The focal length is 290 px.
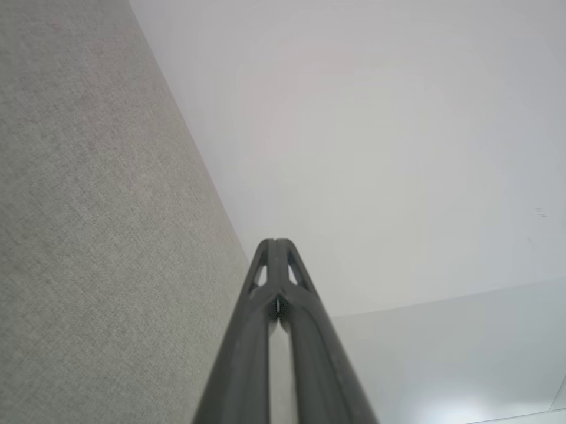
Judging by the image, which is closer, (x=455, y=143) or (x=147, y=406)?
(x=147, y=406)

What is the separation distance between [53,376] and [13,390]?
0.02 metres

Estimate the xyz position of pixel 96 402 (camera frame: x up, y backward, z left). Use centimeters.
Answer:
(-11.1, -16.4, 10.8)

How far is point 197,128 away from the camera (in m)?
0.57

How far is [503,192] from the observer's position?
0.56 m

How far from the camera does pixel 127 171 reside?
232 millimetres

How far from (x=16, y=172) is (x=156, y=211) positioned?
0.11 meters

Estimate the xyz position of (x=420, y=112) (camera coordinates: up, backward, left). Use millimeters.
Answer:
(171, -495, -235)

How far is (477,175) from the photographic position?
1.782 feet

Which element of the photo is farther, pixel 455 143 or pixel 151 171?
pixel 455 143

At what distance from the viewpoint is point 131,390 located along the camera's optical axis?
7.44 inches

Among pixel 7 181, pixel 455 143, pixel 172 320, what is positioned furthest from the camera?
pixel 455 143

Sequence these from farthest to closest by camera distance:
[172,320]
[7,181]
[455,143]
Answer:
1. [455,143]
2. [172,320]
3. [7,181]

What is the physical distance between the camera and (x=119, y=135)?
23.3 centimetres

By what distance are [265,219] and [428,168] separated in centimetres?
35.4

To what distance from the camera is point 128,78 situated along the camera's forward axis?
0.862 feet

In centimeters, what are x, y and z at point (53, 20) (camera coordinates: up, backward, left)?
(13.8, -19.4, 16.6)

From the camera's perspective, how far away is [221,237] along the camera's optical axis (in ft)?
1.21

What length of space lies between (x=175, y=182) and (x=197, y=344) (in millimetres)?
156

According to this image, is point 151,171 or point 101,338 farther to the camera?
point 151,171

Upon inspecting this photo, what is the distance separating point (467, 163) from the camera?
0.53 m

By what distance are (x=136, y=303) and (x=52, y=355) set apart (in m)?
0.06

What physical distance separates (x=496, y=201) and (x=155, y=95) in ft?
2.04
